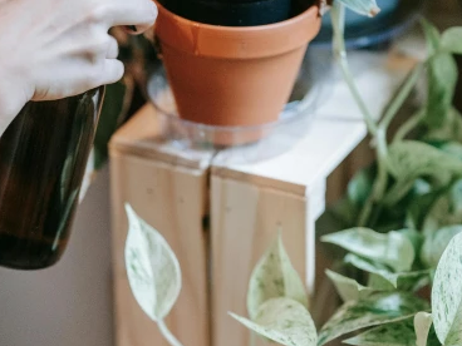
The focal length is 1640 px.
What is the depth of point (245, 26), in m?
1.08
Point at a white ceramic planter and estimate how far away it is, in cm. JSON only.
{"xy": [34, 322], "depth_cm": 142.7}
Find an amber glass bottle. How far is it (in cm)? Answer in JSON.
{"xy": [40, 139], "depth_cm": 108.7}
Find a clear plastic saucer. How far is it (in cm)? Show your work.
Pixel: (247, 134)
Endpoints: (161, 129), (318, 104)
Span in pixels = sqrt((318 - 161)**2 + (129 - 104)**2) = 159 px
Actual span ~ 11.5 cm
Distance = focal length * actual span / span in pixels = 1640 * 11.5 / 159 = 118.6 cm
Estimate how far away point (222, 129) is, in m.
1.15
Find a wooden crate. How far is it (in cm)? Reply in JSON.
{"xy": [220, 275], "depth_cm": 119.3}
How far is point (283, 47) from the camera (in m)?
1.09
